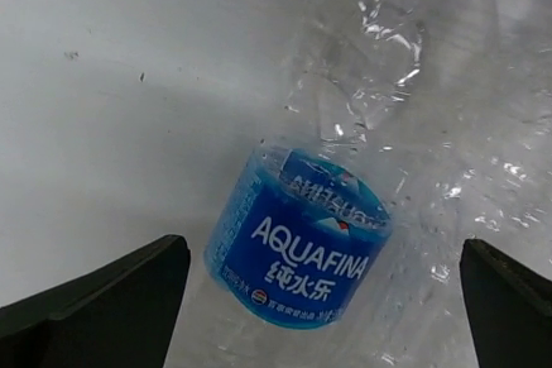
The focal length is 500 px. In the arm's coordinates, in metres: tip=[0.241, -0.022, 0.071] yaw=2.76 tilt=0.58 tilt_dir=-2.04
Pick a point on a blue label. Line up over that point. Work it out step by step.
Blue label: at (306, 244)
Going straight down, the gripper lands at: (321, 244)
Offset right in the image ~ -0.004 m
Offset up in the image ~ 0.000 m
Image right, in the arm's axes = (cos(yaw), sin(yaw)) = (cos(2.76), sin(2.76)) = (-0.928, 0.372)
Image up, in the arm's axes = (-sin(yaw), cos(yaw)) = (-0.372, -0.928)
Move = offset right * image right + offset up * image up = -0.004 * (-0.928, 0.372) + 0.000 * (-0.372, -0.928) = (0.004, -0.001) m
Target = tip + move = (0.241, -0.022) + (0.004, -0.001) = (0.245, -0.023) m
Length of the move = sqrt(0.004**2 + (-0.001)**2) = 0.004 m
Lined up to begin with (within 0.02 m)? 0.004 < 0.02, so yes
